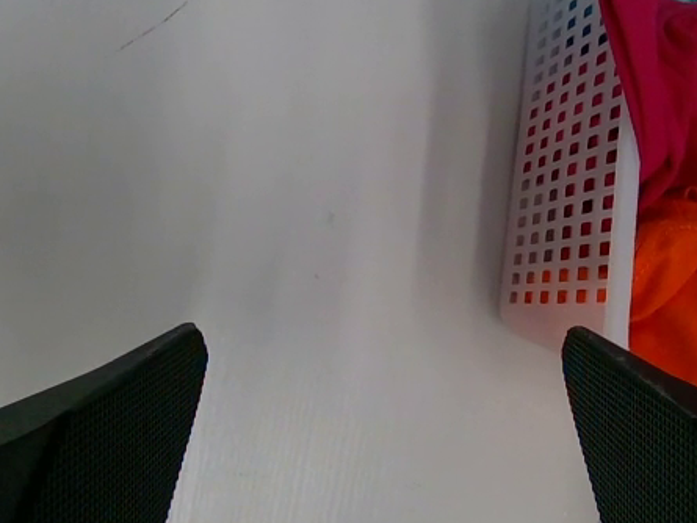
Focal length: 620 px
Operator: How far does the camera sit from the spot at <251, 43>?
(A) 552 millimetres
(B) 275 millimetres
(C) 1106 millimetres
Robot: B
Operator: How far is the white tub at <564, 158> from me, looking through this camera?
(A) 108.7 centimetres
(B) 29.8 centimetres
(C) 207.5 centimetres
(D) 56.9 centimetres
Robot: B
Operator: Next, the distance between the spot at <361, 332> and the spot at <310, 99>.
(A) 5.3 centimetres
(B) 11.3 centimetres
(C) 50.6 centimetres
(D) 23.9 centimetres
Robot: B
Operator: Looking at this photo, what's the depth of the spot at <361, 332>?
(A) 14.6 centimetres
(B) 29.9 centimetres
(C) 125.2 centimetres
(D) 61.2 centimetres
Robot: B
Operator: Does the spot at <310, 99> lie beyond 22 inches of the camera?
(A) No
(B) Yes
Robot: A
